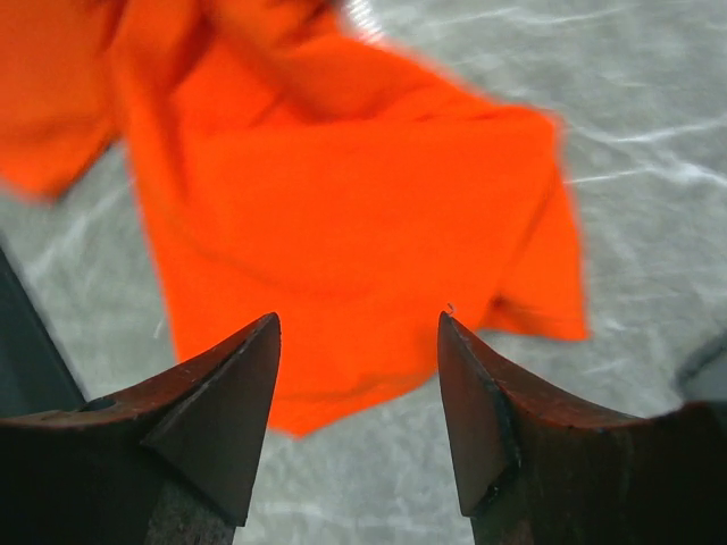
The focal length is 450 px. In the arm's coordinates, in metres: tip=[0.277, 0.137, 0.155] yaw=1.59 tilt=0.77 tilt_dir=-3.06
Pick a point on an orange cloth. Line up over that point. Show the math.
Orange cloth: pixel (326, 184)
Going straight down, the gripper lands at: (378, 281)
Error right in the picture: about -0.030 m
Error up in the picture: about 0.057 m
Picture right, in the arm's axes = (cos(yaw), sin(yaw)) = (cos(1.59), sin(1.59)) = (-0.019, 1.000)
Picture up, in the arm's axes = (-sin(yaw), cos(yaw)) = (-1.000, -0.019)
Move = error right * picture right + error up * picture up = -0.030 * (-0.019, 1.000) + 0.057 * (-1.000, -0.019) = (-0.056, -0.031) m
Target = tip + move = (0.277, 0.137) + (-0.056, -0.031) = (0.221, 0.106) m
Distance to move = sqrt((-0.056)^2 + (-0.031)^2) = 0.064 m
Lined up to begin with (within 0.02 m)? 0.064 >= 0.02, so no
